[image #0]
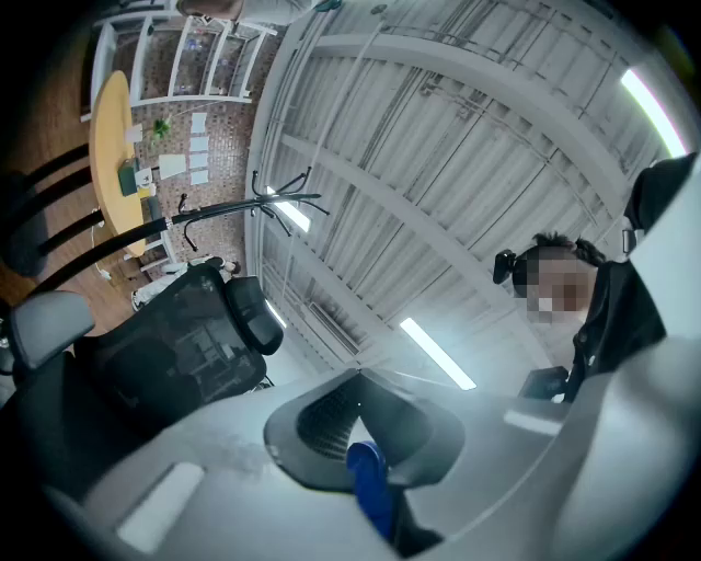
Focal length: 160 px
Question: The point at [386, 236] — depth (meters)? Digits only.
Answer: 2.02

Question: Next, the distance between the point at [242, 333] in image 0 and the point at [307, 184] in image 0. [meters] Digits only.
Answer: 2.55

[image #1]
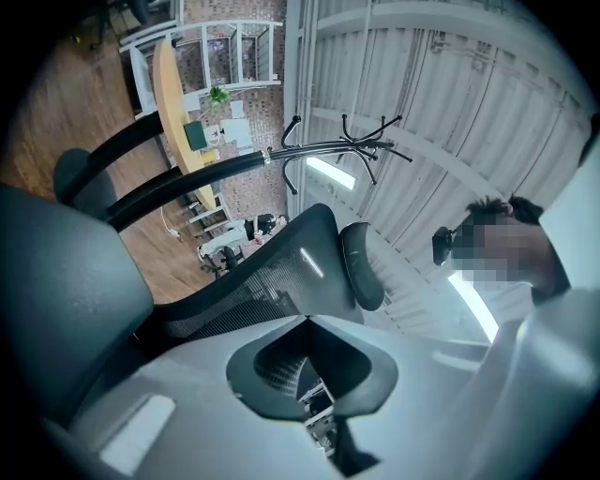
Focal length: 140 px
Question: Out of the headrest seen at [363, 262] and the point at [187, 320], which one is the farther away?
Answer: headrest seen at [363, 262]

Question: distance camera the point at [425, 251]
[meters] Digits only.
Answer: 1.72

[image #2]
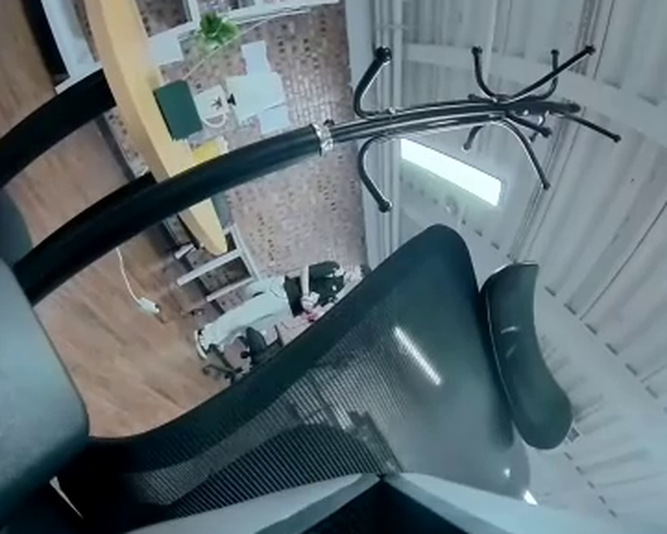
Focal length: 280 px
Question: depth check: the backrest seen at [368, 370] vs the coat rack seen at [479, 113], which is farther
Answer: coat rack

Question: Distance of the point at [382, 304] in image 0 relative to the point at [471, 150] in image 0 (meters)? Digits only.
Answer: 2.19

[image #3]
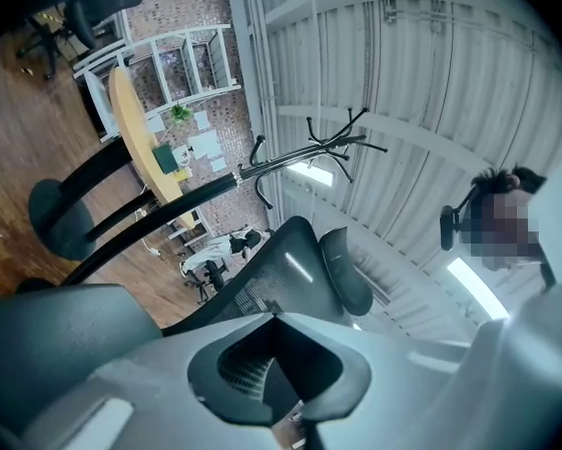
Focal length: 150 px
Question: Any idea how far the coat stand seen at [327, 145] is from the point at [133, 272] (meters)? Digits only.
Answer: 1.62

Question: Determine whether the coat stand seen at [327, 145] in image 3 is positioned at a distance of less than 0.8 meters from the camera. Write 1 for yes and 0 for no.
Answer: 1

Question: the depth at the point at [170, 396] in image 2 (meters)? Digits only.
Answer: 1.36

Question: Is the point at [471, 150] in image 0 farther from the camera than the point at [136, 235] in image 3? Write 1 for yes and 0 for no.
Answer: 1

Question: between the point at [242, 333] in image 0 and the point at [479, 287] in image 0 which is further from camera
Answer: point at [479, 287] in image 0

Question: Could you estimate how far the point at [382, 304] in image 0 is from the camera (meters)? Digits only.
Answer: 2.50

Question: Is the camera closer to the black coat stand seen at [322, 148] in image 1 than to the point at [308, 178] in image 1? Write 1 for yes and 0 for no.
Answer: 1

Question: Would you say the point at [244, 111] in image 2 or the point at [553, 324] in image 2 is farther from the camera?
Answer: point at [553, 324] in image 2

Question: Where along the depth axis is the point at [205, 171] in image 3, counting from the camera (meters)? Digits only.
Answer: 2.58

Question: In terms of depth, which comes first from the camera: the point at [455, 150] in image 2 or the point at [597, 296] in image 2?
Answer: point at [597, 296] in image 2

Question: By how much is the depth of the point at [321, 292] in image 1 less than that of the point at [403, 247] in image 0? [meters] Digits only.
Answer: 1.59

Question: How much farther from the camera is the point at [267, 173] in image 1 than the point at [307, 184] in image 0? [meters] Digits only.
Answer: 0.51

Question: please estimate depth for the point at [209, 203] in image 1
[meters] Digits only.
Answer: 0.55

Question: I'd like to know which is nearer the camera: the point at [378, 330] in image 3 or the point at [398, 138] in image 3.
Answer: point at [398, 138] in image 3

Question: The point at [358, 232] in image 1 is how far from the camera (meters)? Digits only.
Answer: 0.43

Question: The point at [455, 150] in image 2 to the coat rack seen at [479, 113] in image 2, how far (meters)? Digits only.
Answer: 2.26

